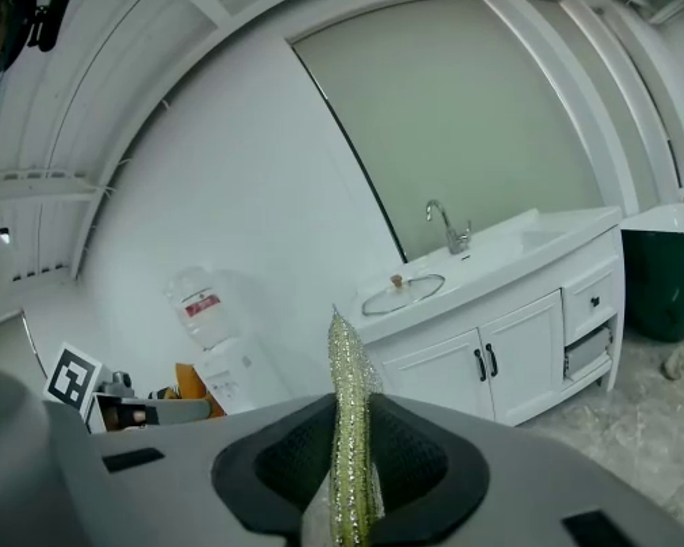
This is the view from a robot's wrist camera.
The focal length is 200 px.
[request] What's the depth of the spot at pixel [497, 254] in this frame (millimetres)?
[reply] 706
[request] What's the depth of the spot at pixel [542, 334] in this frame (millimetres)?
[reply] 431
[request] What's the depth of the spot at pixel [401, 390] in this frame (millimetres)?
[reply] 548
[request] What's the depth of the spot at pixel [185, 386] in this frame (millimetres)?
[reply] 1332
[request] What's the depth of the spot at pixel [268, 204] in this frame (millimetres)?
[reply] 1073
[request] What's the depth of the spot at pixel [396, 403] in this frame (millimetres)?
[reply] 83
